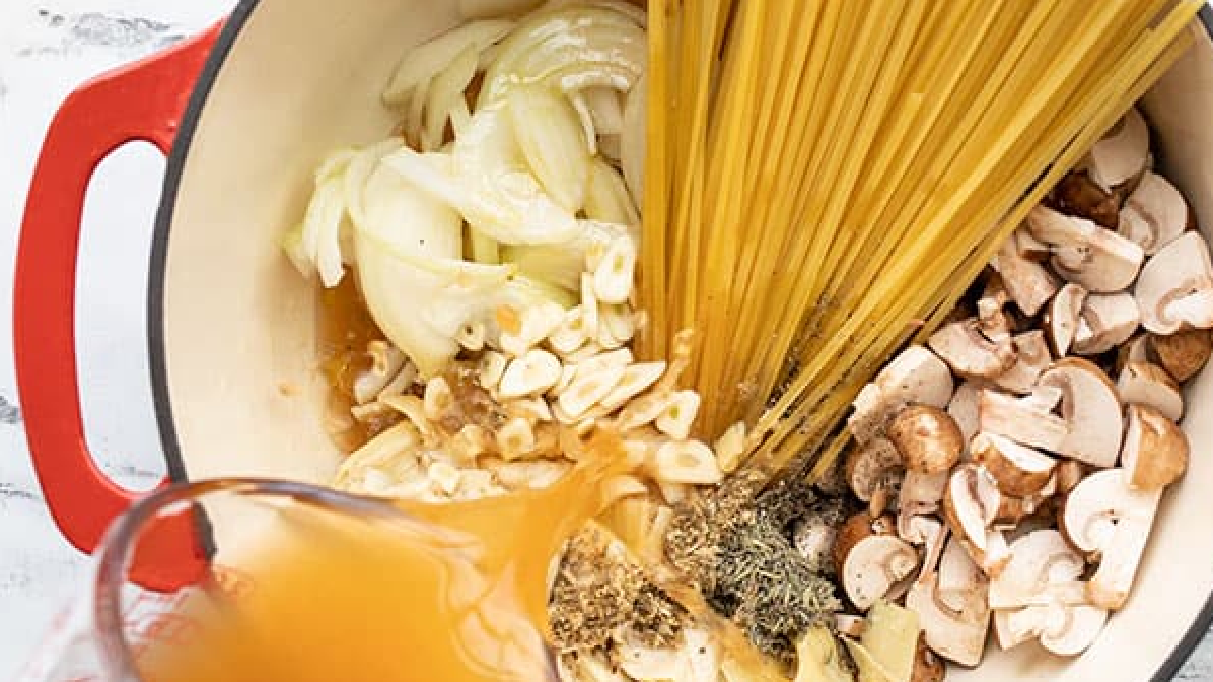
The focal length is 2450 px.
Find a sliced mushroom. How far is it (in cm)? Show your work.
Pixel: (1086, 250)
Endpoints: (1029, 218), (1134, 279)
Size in the image = sqrt((1134 - 1029)^2 + (279 - 218)^2) = 121 px
Physical size: about 3.1 cm
Distance from the camera = focal length * physical size / size in the image = 2450 * 3.1 / 121 = 62.8 cm
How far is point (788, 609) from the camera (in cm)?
62.3
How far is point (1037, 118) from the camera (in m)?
0.595
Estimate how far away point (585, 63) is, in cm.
64.5
